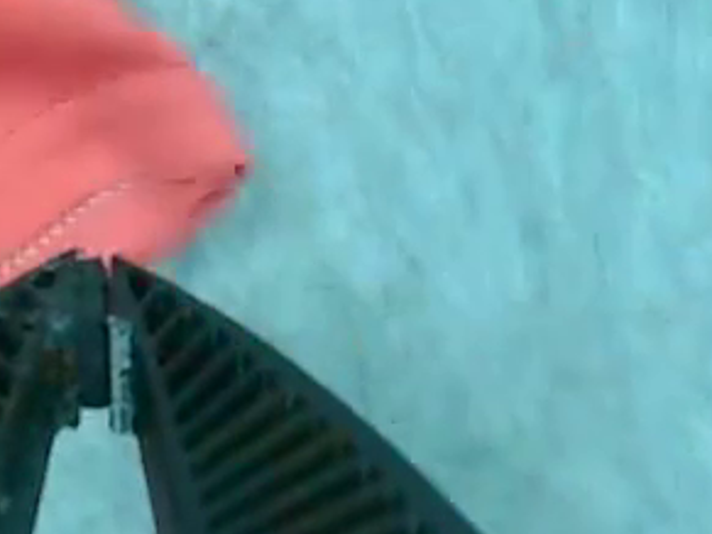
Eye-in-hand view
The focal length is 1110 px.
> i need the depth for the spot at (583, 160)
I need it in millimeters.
261 millimetres
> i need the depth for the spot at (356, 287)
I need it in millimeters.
242 millimetres
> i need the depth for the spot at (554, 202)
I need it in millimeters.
259 millimetres
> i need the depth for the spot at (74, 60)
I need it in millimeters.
206 millimetres
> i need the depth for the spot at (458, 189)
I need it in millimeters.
249 millimetres
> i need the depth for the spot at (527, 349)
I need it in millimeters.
262 millimetres
